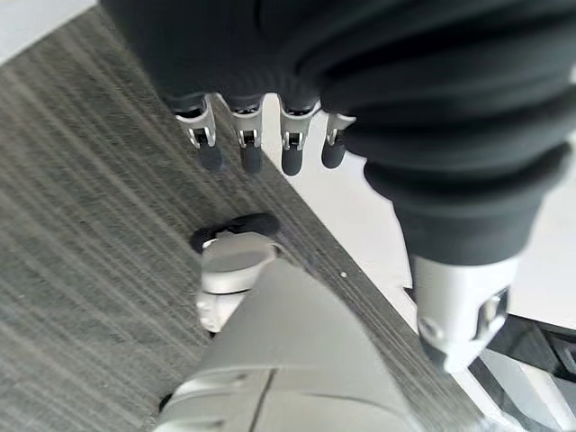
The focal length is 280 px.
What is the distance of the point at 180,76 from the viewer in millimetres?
72

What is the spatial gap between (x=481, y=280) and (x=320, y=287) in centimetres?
13.8

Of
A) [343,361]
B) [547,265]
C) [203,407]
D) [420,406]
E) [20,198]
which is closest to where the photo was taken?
[203,407]

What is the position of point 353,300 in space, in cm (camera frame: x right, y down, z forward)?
(15.3, 17.8, 73.3)

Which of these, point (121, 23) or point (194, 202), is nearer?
point (121, 23)

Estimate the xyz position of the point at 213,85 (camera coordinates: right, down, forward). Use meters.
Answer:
(-0.021, -0.038, 0.073)

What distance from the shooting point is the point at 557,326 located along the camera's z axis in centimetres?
37.3

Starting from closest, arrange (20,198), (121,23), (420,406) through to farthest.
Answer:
(121,23)
(20,198)
(420,406)

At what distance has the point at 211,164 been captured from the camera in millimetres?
176

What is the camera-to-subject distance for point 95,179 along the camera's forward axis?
1.718ft

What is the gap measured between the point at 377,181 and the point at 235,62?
4.1 centimetres

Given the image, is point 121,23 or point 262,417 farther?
point 262,417

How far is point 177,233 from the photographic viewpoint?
0.577 metres

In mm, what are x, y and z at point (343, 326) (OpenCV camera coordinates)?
(27, 52, 156)

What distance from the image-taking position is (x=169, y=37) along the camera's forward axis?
5.7cm

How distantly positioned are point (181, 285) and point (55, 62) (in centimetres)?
46.4

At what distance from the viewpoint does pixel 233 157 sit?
1.999 ft

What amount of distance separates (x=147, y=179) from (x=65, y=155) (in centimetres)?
13.7

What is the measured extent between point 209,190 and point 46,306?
360mm

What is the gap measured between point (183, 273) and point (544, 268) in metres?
0.582

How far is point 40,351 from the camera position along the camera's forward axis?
0.507 meters

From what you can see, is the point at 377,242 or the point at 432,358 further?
the point at 377,242

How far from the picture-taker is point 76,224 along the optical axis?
0.517m
